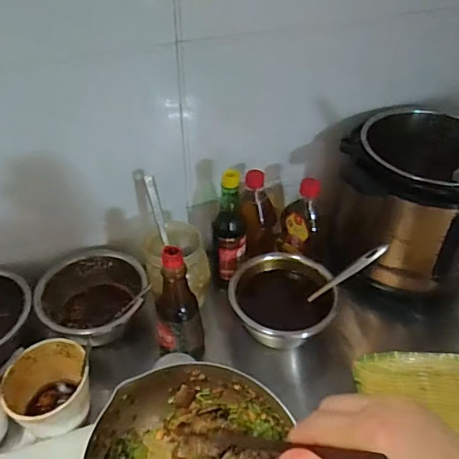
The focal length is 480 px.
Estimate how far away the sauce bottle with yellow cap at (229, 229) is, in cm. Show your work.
Opposite edges: (227, 169), (227, 286)
Actual size: about 20.4 cm
Size in pixels = 286 - 169 = 117 px
Distance from the camera = focal length * actual size / size in pixels = 480 * 20.4 / 117 = 83.7 cm
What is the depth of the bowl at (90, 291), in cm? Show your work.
Opposite edges: (33, 298), (144, 298)
Actual size: about 18.4 cm
Size in pixels = 144 - 33 = 111 px
Distance from the camera = focal length * actual size / size in pixels = 480 * 18.4 / 111 = 79.6 cm
